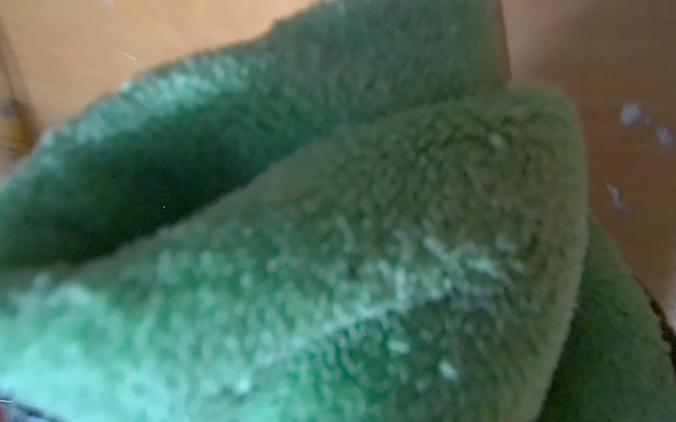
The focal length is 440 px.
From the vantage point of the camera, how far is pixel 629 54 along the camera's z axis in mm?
122

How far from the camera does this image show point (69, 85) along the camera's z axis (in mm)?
363

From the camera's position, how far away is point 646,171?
0.127m

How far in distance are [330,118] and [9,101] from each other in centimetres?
50.3

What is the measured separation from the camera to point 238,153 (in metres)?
0.063

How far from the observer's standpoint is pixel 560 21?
0.431 ft

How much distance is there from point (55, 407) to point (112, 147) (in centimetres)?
3.1

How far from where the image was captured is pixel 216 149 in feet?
0.205

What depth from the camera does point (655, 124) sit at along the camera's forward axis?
122 millimetres

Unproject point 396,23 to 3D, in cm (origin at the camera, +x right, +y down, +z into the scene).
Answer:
(0.9, -2.6, 6.2)

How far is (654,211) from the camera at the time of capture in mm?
128

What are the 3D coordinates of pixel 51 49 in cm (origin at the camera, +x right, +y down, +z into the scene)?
(-22.8, -12.3, 36.8)

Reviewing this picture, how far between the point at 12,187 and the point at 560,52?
0.469ft

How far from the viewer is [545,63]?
13.7 cm

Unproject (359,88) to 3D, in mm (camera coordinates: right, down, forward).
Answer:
(3, -16, 61)
